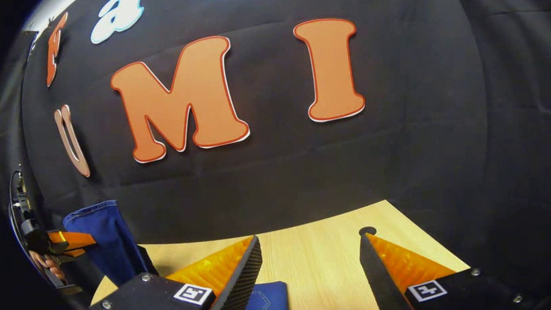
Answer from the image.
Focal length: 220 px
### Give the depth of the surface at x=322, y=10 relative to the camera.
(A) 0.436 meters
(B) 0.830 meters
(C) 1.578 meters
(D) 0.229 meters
(A)

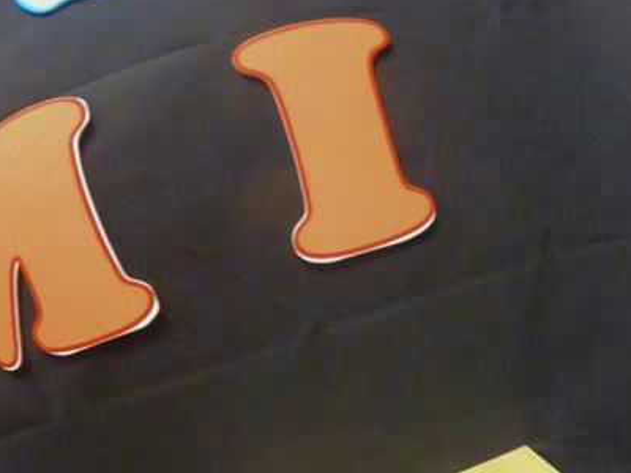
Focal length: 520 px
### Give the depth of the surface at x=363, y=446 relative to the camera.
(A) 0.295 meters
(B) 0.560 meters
(B)

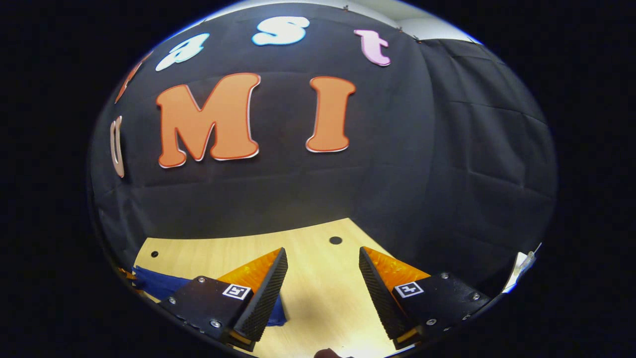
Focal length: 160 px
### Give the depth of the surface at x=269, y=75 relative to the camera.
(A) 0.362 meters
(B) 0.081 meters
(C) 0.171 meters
(A)

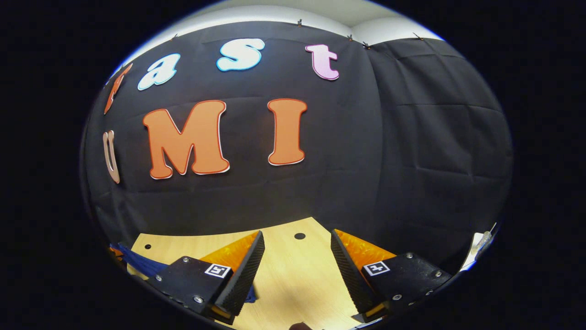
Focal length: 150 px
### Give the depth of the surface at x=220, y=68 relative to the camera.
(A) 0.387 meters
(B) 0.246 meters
(A)

